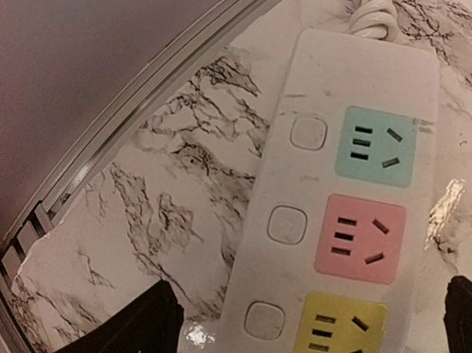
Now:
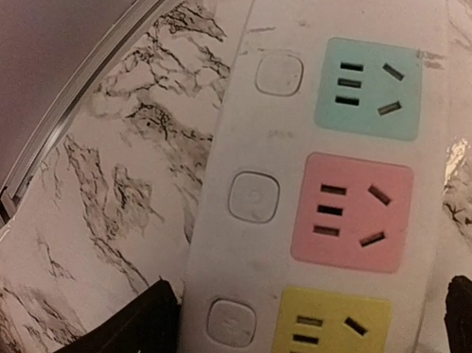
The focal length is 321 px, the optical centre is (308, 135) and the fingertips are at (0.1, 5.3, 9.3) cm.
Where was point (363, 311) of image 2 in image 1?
[366, 312]
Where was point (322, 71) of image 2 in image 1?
[341, 132]
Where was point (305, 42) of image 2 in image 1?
[329, 108]
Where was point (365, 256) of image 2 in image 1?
[368, 271]
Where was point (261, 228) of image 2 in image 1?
[292, 248]
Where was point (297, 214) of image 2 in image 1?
[319, 238]
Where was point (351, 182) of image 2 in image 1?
[360, 216]
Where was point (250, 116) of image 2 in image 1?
[285, 164]
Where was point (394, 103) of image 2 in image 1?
[394, 159]
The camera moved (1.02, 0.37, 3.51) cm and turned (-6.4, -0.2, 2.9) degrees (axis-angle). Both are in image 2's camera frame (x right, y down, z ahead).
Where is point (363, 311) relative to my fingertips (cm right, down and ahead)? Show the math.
Match in image 1: (366, 312)
Lens distortion: too large to triangulate
Estimated depth ≈ 8.5 cm
Right of the camera ≈ 1.6 cm
Down from the camera ≈ 5.3 cm
Offset = (right, down, depth) - fingertips = (1.6, 5.3, 8.5) - (0.1, 5.3, 9.3) = (1.5, 0.0, -0.8) cm
Would closing now pinch that exact spot? yes
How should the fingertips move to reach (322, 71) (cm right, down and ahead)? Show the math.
Match in image 1: (341, 132)
Lens distortion: too large to triangulate
Estimated depth ≈ 10.5 cm
Right of the camera = (x - centre x) × depth / focal length = (322 - 308) × 10.5 / 321 = 0.5 cm
Down from the camera = (y - centre y) × depth / focal length = (71 - 135) × 10.5 / 321 = -2.1 cm
Offset = (right, down, depth) - fingertips = (0.5, -2.1, 10.5) - (0.1, 5.3, 9.3) = (0.4, -7.4, 1.2) cm
Would closing now pinch that exact spot? no
